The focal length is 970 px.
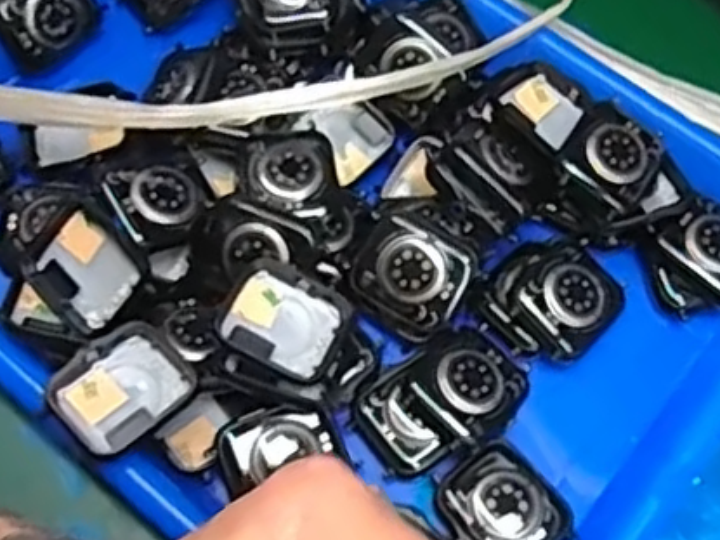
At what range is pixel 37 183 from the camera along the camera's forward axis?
389 millimetres

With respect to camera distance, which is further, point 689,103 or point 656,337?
point 689,103

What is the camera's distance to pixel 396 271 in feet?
1.17

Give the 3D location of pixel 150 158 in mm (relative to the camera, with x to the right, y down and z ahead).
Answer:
(-80, -43, 376)

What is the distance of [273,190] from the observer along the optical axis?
36.8 cm

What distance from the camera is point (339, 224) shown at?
37.3 centimetres

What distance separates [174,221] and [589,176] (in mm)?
158

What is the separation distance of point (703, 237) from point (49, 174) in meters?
0.26

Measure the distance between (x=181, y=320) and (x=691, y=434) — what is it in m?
0.19

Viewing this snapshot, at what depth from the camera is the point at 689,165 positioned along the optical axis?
385 millimetres

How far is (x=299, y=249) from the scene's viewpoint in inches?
13.98

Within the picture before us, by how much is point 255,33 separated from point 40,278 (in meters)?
0.13

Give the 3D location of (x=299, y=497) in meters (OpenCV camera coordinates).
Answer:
(-0.014, 0.053, 0.230)

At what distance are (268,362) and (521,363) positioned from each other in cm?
9.5

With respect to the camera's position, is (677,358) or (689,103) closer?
(677,358)

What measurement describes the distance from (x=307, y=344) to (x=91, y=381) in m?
0.07

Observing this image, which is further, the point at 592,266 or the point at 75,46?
the point at 75,46

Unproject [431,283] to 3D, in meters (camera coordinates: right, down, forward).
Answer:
(0.026, 0.005, 0.356)

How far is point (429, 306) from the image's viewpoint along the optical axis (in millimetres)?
357

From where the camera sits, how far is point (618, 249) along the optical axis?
388mm

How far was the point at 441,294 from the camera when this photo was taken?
356 millimetres
